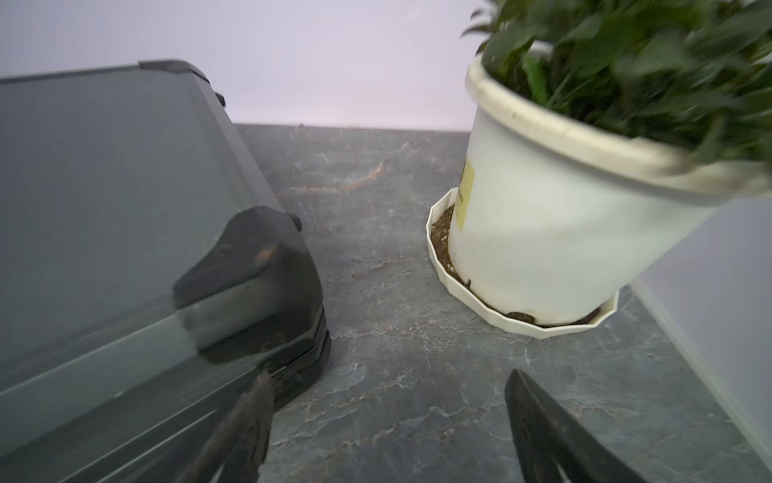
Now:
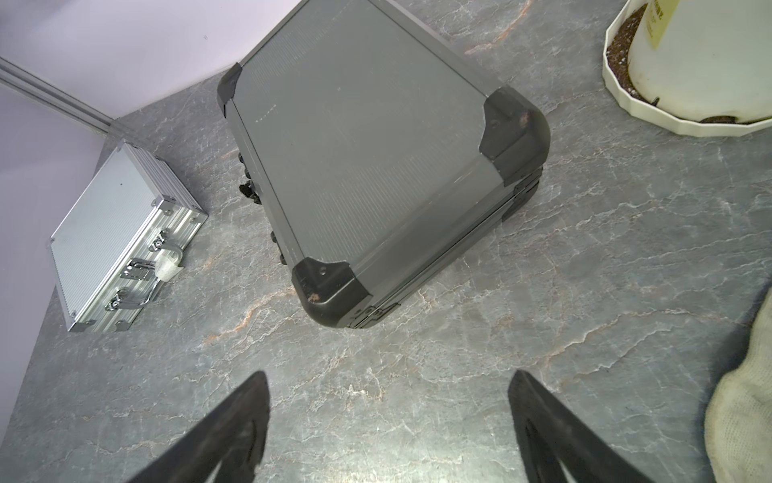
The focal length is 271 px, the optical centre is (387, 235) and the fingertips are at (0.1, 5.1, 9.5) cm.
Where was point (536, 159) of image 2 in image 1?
[280, 321]
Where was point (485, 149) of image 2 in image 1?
[183, 285]
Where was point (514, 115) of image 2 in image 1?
[255, 245]
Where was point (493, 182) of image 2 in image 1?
[171, 356]
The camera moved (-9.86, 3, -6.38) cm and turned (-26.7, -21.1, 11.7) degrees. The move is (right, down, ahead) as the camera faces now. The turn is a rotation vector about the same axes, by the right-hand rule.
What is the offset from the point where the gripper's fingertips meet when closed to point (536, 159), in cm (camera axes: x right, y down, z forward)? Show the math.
In image 1: (280, 321)
Lens distortion: small
Without the rotation = (280, 321) rotated by (26.7, 21.1, -11.7) degrees = (393, 198)
Parallax in x = 393 − 536 = -143 px
Pixels from centre = 393 − 387 = 6 px
Depth = (focal length × move right − pixels from centre × move ahead) ÷ parallax = (271 × (-9.86) − 6 × (-6.38)) ÷ (-143) = (-2672.06 − (-38.28)) ÷ (-143) = -2633.78 ÷ (-143) = 18.4 cm
Right of the camera ≈ 10.1 cm
Down from the camera ≈ -4.8 cm
Offset = (right, down, depth) − fingertips = (10.1, -4.8, 18.4) − (0.1, 5.1, 9.5) = (10.0, -9.9, 8.9) cm
Between the fingers? no
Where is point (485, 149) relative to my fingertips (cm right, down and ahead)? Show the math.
In image 1: (183, 285)
Lens distortion: small
Without the rotation = (183, 285) rotated by (26.7, 21.1, -11.7) degrees = (310, 183)
Parallax in x = 310 − 485 = -175 px
Pixels from centre = 310 − 387 = -77 px
Depth = (focal length × move right − pixels from centre × move ahead) ÷ parallax = (271 × (-9.86) − (-77) × (-6.38)) ÷ (-175) = (-2672.06 − 491.26) ÷ (-175) = -3163.32 ÷ (-175) = 18.1 cm
Right of the camera ≈ 6.5 cm
Down from the camera ≈ -5.4 cm
Offset = (right, down, depth) − fingertips = (6.5, -5.4, 18.1) − (0.1, 5.1, 9.5) = (6.4, -10.5, 8.6) cm
Between the fingers? no
